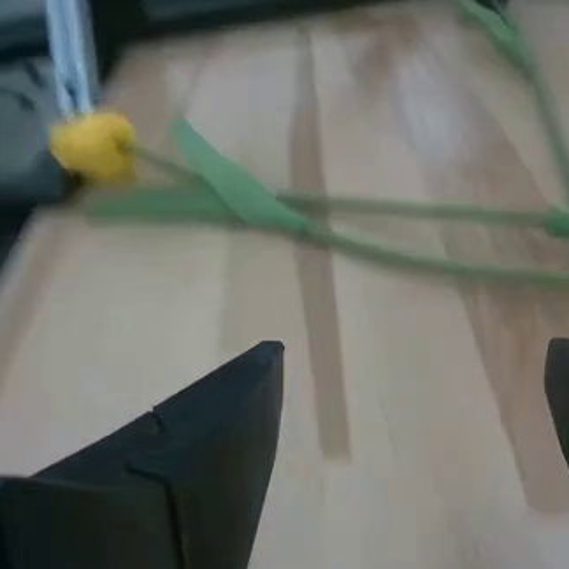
in the cam frame, jaws up or down toward the yellow tulip at pixel <93, 143>
up
Estimate how far the yellow tulip at pixel <93, 143> sits to the left or right of the gripper tips. Give it in mm. Digits only. Use signs: + is right.
-140
